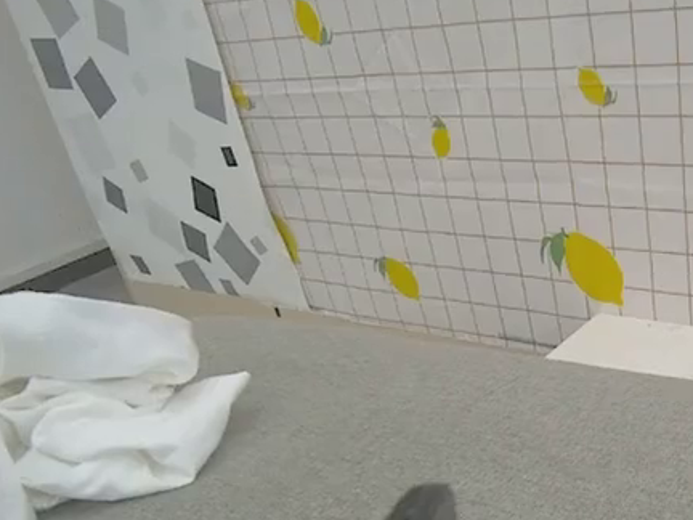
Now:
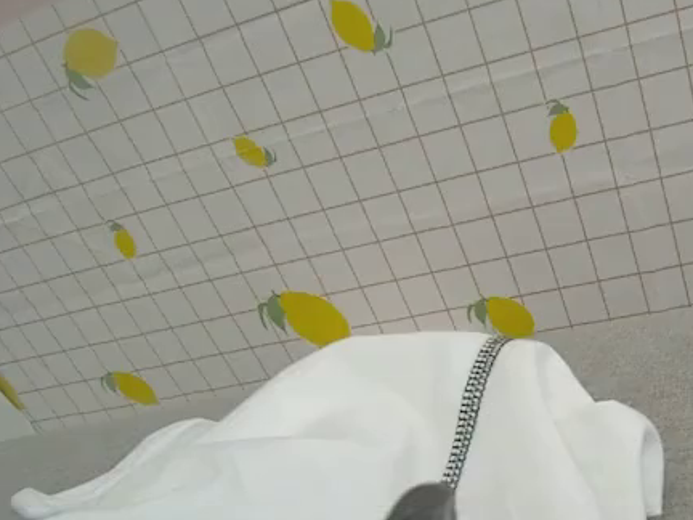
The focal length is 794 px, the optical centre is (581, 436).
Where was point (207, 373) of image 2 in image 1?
[472, 286]
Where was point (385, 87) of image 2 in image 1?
out of view
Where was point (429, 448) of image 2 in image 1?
out of view
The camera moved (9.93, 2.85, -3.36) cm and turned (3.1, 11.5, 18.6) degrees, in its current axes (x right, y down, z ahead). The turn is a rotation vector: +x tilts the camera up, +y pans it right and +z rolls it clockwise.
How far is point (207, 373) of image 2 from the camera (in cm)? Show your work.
Match in image 1: (472, 286)
Lens distortion: small
With the camera's turn undone = (472, 286) rotated by (-3.1, -11.5, -18.6) degrees = (269, 393)
Parallax in x = 269 - 207 = 62 px
Pixels from centre = 269 - 581 = -312 px
Depth = (focal length × move right - pixels from centre × move ahead) / parallax = (794 × 9.93 - (-312) × (-3.36)) / 62 = (7884.42 - 1048.32) / 62 = 6836.1 / 62 = 110.3 cm
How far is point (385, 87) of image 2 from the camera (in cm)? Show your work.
Match in image 1: out of view, so can't triangulate
Depth ≈ 82.8 cm
